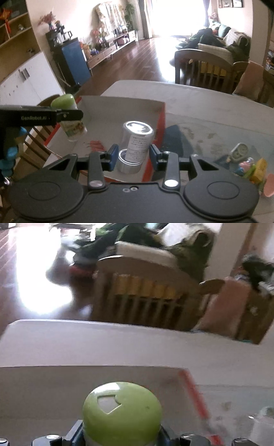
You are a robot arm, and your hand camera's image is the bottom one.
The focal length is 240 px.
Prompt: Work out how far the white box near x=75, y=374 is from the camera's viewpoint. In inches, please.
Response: 12.0 in

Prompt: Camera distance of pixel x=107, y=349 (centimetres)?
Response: 51.1 cm

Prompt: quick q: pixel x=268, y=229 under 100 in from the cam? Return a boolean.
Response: false

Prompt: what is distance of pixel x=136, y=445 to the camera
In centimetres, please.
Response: 11.3 cm

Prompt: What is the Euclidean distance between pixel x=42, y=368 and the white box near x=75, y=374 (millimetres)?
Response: 44 mm

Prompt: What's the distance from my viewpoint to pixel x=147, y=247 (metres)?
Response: 1.868 m

